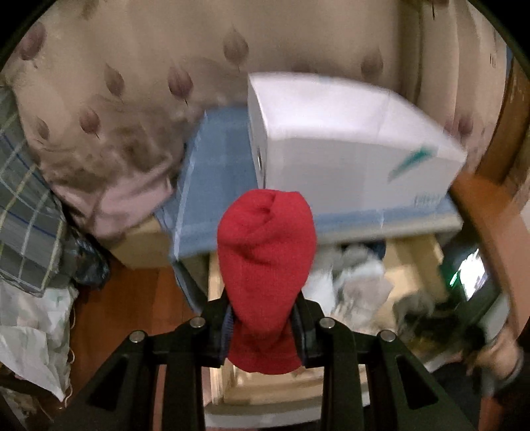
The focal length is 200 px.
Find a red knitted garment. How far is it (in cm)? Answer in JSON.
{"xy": [265, 262], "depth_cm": 8.7}
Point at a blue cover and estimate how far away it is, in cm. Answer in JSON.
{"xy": [211, 185], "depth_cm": 26.2}
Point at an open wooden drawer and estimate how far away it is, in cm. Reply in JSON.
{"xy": [414, 252], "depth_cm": 34.0}
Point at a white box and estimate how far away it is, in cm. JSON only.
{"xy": [347, 139], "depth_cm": 14.4}
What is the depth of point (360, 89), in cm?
28.5
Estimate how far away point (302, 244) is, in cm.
8.8
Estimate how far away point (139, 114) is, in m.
0.356
